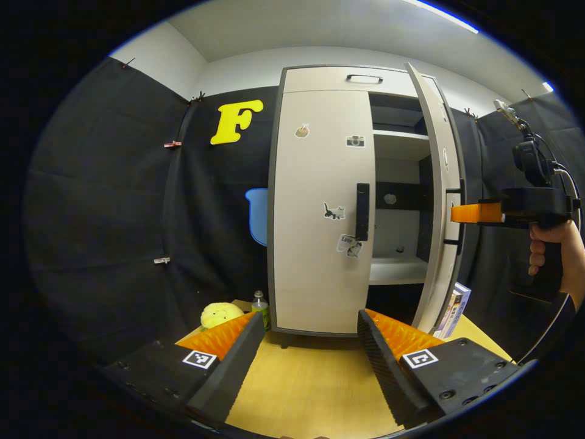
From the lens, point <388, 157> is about 26.4 inches away.
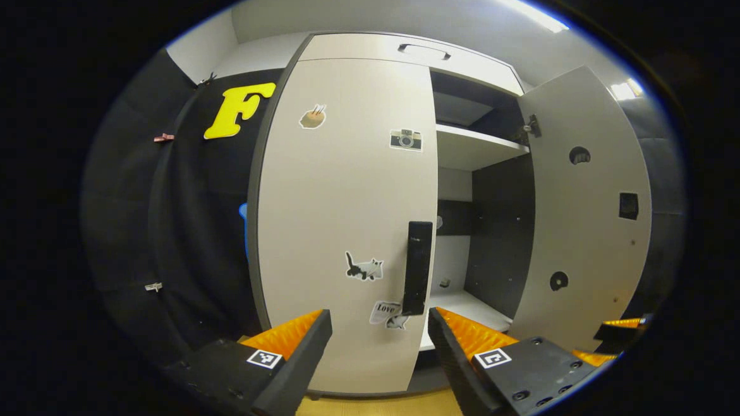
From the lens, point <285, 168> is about 10.2 inches away.
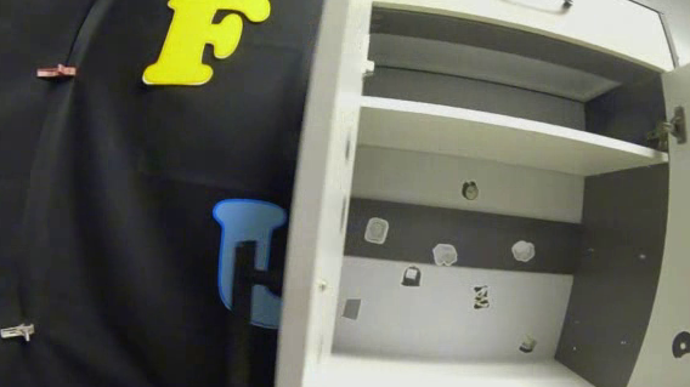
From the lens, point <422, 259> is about 28.2 inches away.
